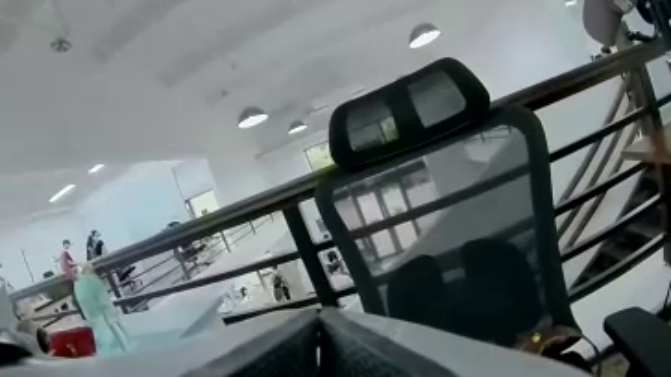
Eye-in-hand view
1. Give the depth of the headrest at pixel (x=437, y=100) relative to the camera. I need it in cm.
The headrest at pixel (x=437, y=100) sits about 55.8 centimeters away.
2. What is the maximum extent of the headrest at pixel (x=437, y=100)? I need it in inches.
around 13.4 inches
